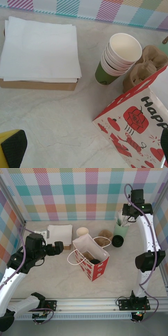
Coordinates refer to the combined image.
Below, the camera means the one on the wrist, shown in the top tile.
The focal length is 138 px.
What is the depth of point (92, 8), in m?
0.57
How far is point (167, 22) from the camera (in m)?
0.71
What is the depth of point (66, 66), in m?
0.39
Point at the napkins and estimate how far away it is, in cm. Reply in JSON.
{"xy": [38, 49], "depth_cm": 39.1}
